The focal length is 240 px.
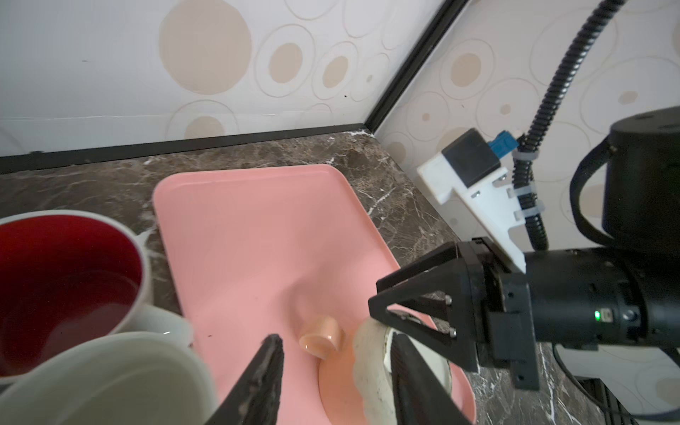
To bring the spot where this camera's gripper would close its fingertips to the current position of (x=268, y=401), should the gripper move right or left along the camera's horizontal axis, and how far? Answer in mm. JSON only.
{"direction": "left", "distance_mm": 21}

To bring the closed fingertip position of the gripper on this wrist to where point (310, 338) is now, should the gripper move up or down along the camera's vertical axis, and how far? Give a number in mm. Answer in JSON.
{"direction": "down", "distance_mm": 57}

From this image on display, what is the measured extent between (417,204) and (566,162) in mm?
269

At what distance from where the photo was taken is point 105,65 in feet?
0.750

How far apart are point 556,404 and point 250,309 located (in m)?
0.511

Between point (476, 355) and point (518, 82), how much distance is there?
0.499 m

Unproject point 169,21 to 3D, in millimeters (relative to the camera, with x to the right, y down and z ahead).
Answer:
(-166, -177, 235)

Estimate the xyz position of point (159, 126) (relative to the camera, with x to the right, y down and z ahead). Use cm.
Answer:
(-22.6, -10.2, 30.1)

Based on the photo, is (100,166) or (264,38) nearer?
(100,166)

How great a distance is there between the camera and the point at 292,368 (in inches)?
8.90

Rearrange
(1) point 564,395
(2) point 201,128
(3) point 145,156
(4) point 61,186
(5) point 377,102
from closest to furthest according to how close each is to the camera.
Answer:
(4) point 61,186 < (3) point 145,156 < (2) point 201,128 < (1) point 564,395 < (5) point 377,102

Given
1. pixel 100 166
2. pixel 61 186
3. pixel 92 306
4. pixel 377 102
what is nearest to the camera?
pixel 92 306

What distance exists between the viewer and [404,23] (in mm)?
445

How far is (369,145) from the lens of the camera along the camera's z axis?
0.546 metres

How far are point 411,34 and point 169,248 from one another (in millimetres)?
546

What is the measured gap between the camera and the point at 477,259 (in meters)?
0.159

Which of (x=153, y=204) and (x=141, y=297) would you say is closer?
(x=141, y=297)

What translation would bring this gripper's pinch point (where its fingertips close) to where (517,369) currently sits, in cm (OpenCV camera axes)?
(10.3, 3.2, 4.0)

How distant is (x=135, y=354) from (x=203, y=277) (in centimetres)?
11.8

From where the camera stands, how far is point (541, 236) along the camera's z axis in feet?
0.547

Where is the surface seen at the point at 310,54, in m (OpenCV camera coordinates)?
(-0.041, -0.230, 0.369)

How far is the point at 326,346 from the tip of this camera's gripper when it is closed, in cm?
13.8

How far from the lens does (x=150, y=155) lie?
0.923 ft

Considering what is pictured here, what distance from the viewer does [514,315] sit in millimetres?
132

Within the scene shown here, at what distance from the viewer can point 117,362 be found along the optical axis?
114 mm

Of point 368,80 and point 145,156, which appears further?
point 368,80

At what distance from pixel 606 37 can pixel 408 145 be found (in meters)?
0.352
